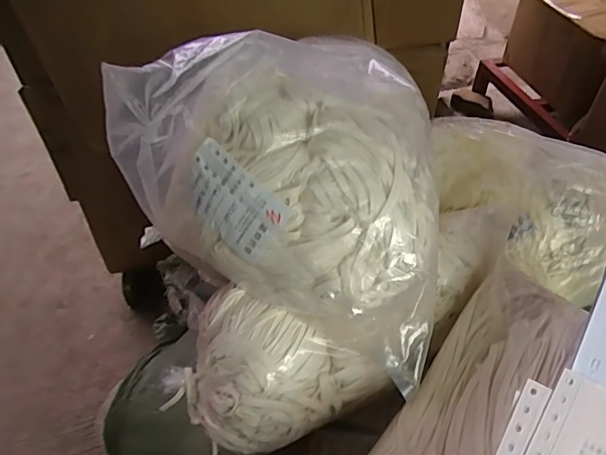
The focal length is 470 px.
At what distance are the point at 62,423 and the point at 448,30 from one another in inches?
59.56

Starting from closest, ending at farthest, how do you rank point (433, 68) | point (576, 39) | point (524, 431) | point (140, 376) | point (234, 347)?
point (524, 431)
point (234, 347)
point (140, 376)
point (433, 68)
point (576, 39)

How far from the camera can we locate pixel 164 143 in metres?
0.42

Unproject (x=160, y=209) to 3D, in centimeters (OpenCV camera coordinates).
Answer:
(-14.5, -1.8, 49.8)

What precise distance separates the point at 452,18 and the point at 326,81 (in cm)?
113.0

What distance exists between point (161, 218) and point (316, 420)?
254 millimetres

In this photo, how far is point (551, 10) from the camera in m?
1.71

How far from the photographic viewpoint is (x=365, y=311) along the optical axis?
0.38 m

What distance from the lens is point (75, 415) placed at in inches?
52.78

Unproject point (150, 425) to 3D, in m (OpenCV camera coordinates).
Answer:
(-0.192, 0.252, 0.627)

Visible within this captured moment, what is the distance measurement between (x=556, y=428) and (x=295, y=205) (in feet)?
0.78

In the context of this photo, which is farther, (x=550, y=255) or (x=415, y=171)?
(x=550, y=255)

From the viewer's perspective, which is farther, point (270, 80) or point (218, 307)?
point (218, 307)

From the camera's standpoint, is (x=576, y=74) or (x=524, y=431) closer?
(x=524, y=431)

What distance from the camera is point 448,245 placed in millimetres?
472

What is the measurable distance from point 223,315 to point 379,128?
0.22m

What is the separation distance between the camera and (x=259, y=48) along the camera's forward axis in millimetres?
400

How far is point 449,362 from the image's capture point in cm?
40.1

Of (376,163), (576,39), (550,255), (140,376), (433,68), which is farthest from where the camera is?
(576,39)

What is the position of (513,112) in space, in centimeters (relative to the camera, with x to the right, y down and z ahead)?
(100.3, -54.7, 215.5)

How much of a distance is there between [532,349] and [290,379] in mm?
203

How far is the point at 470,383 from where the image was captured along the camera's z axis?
367 mm

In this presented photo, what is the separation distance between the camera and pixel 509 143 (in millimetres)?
665
